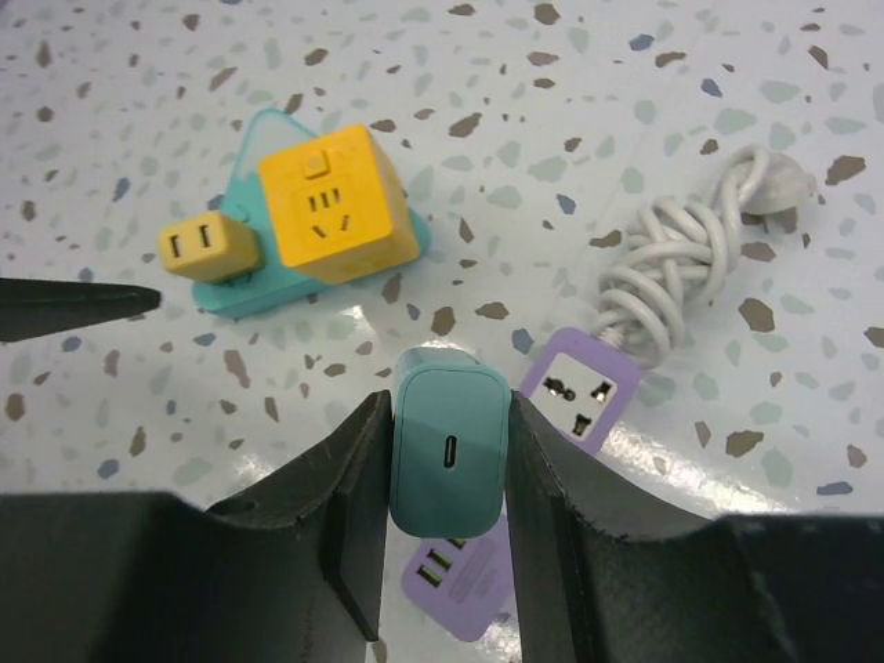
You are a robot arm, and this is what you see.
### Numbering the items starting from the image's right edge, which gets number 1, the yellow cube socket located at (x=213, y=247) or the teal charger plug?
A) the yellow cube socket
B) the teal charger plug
B

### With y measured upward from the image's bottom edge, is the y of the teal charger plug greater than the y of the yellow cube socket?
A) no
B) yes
A

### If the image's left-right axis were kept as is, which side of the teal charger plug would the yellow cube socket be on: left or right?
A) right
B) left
B

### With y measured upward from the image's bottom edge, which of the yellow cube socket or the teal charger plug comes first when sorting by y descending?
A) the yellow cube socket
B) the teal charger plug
A

